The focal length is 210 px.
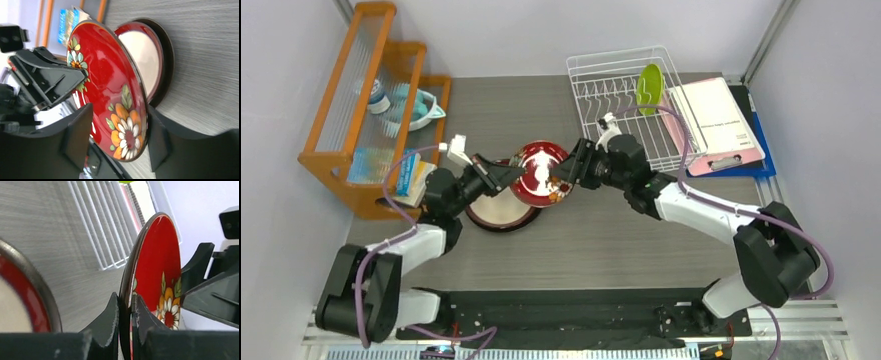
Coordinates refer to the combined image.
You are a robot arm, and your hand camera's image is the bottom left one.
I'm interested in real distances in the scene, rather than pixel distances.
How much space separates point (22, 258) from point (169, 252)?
16.1cm

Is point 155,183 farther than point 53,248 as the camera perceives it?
Yes

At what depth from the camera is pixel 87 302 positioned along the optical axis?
352 millimetres

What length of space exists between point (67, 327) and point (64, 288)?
5.8cm

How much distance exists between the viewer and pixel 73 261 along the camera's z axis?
0.35m

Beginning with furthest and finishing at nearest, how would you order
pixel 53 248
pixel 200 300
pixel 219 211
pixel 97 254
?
pixel 219 211 > pixel 97 254 > pixel 53 248 > pixel 200 300

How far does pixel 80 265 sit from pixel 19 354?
335mm

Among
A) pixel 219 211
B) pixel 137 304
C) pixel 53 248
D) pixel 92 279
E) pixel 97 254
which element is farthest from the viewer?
pixel 219 211

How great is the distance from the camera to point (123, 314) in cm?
11.9

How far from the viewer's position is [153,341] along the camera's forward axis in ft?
0.12

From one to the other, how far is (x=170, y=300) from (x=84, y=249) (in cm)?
21.4

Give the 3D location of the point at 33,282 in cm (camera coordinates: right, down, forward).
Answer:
(-9.5, 1.3, 23.3)

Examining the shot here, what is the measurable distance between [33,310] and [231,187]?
76.9 centimetres

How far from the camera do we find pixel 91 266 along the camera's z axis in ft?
1.27

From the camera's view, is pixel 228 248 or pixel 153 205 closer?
pixel 228 248

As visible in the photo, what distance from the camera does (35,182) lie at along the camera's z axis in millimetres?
330

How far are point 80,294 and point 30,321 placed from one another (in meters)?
0.12

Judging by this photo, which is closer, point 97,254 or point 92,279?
point 92,279

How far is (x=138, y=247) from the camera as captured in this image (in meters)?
0.13

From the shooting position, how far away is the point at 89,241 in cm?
40.6

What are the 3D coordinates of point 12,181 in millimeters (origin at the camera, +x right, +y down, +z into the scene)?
(-148, -124, 295)

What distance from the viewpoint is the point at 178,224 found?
81.8cm

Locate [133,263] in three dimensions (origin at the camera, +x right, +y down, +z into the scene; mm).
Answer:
(8, -4, 121)
